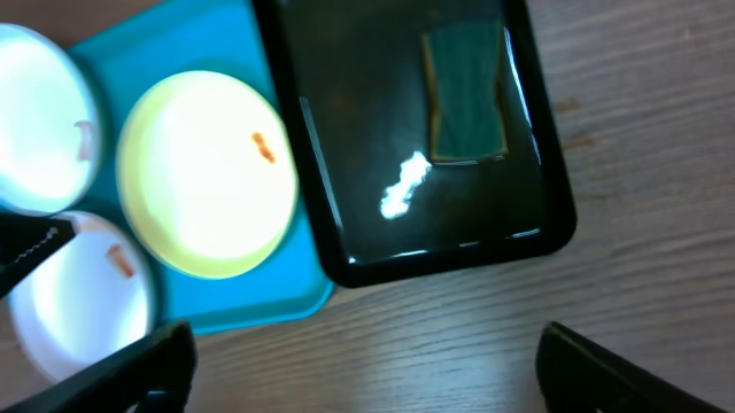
Operator: Depth of the green sponge at pixel (x=465, y=92) from the viewer? Use inches. Leave out the unit.
Robot: 10.3
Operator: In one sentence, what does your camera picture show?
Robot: It shows a wood-grain surface with pale round plates on and around a blue tray, next to a black tray holding a dark green pad.
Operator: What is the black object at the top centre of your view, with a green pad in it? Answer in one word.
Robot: Tray
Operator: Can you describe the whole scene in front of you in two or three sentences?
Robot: A blue tray and a black tray sit side by side on a brown wood-grain surface. Three round, pale plates with reddish-brown marks are on or beside the blue tray, and a dark green rectangular pad lies in the black one. Dark gripper parts show at the lower left and lower right, and another dark piece juts in from the left edge.
